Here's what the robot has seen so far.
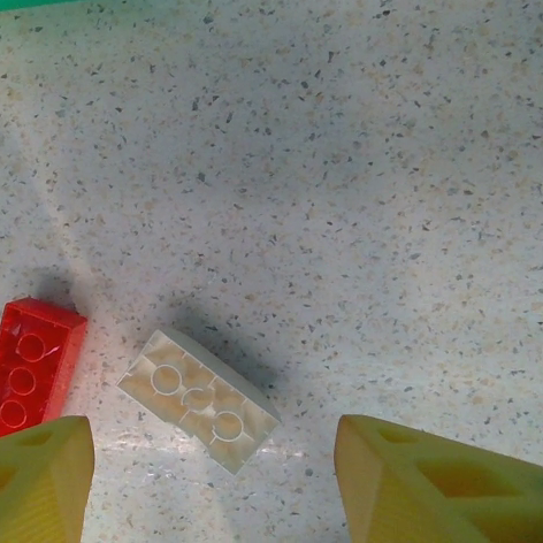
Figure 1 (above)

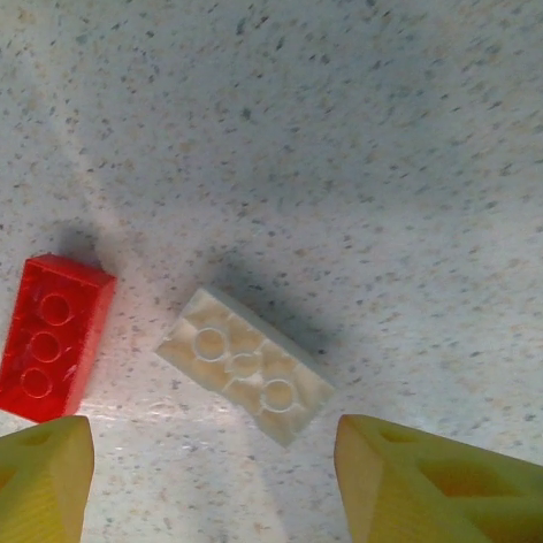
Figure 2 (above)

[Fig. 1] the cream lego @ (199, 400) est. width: 3 cm.
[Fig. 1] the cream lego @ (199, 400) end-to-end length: 6 cm.
